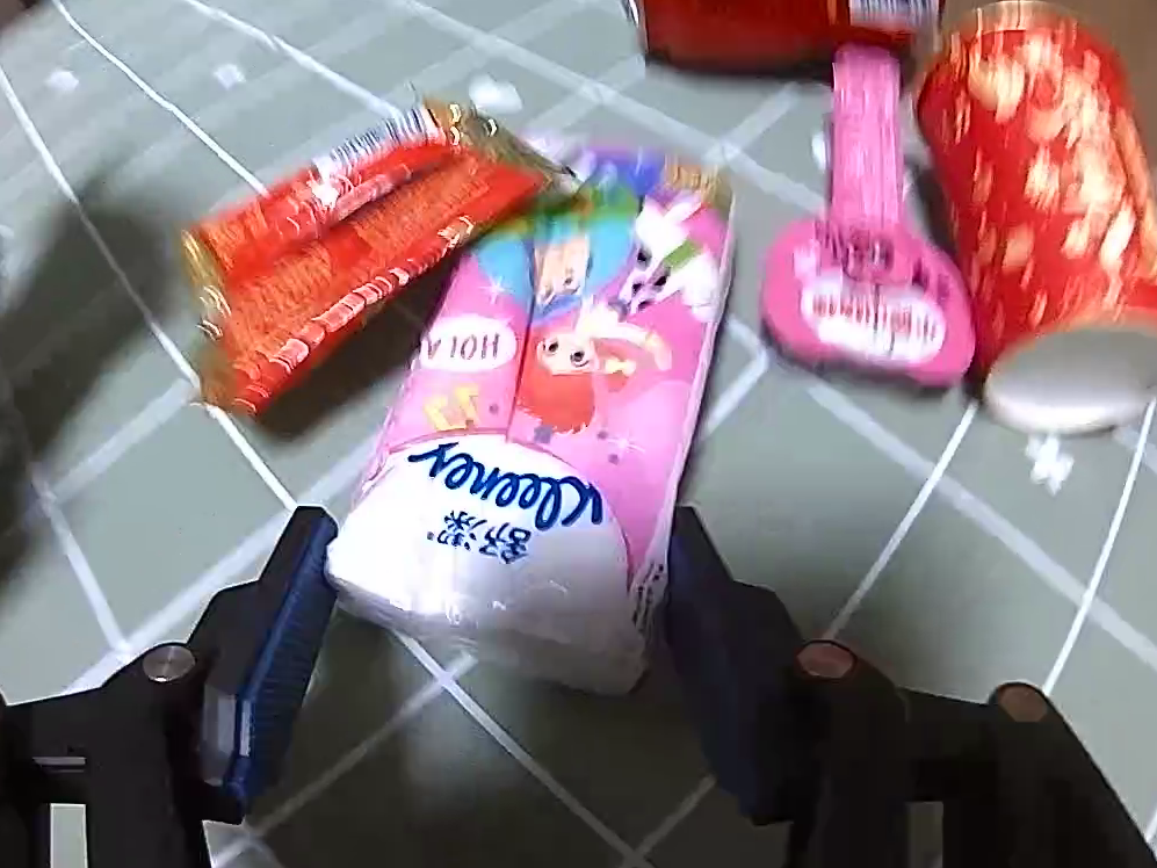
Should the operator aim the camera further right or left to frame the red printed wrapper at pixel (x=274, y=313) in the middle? left
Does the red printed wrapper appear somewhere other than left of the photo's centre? no
